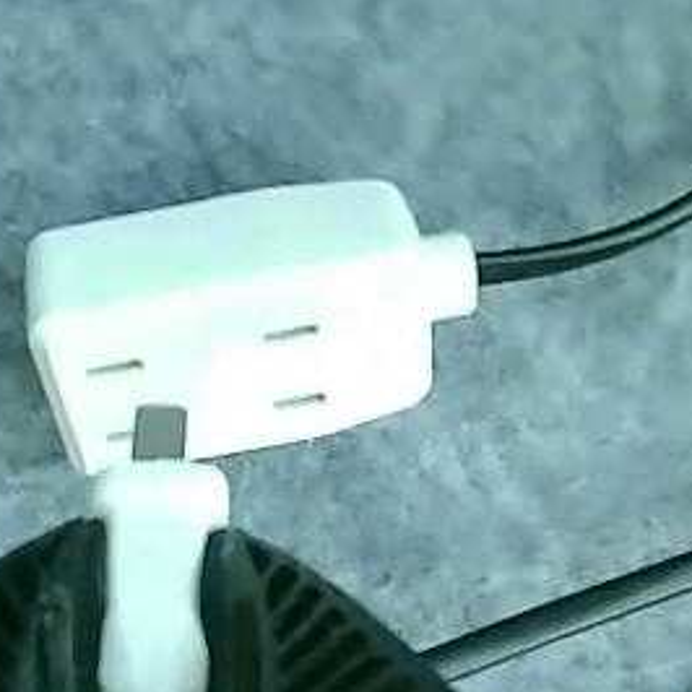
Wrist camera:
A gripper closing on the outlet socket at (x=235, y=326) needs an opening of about 1.3 inches.
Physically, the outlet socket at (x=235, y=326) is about 2.2 inches in length.
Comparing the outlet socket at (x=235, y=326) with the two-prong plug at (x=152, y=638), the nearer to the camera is the two-prong plug.
